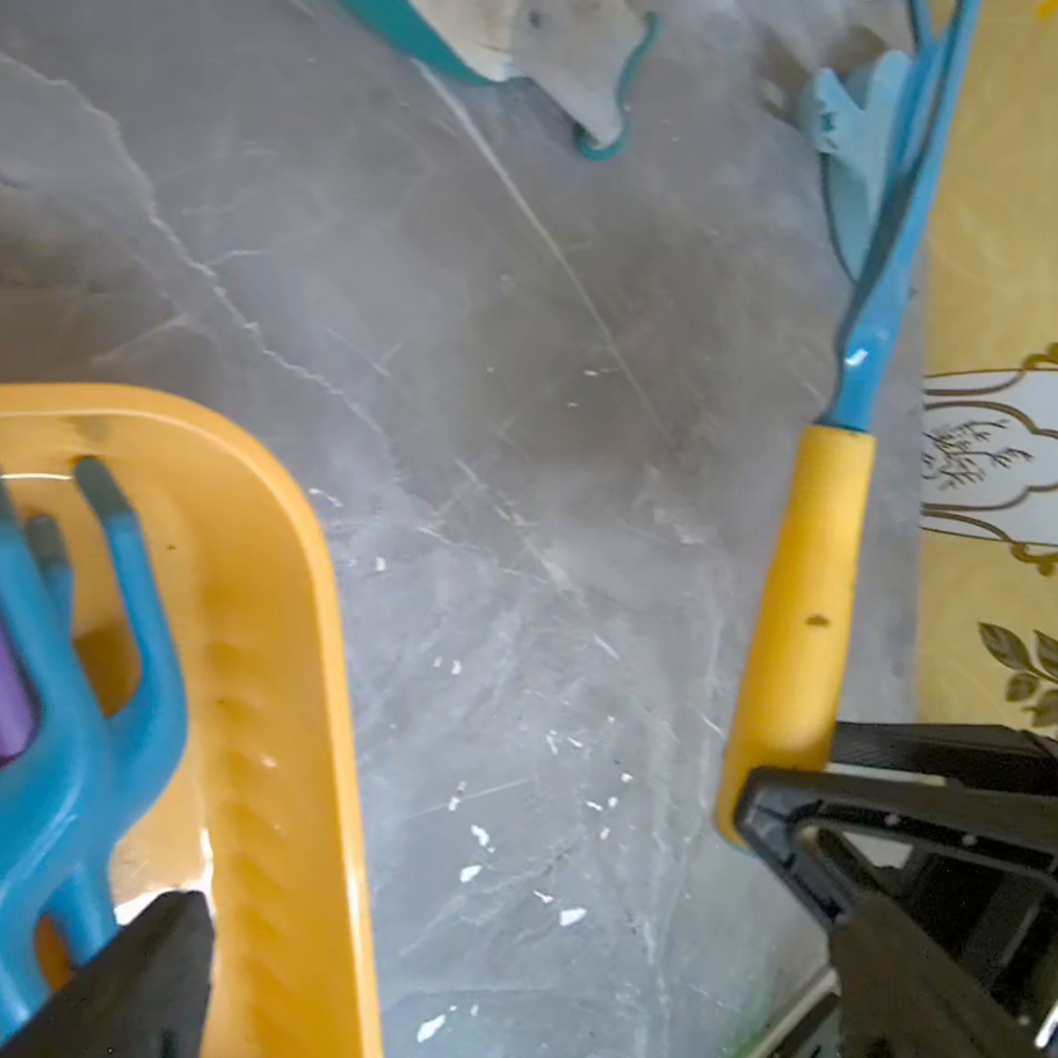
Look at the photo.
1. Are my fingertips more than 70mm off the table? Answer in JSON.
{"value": true}
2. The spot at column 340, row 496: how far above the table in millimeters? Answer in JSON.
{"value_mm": 0}
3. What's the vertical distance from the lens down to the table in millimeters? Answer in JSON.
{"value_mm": 232}
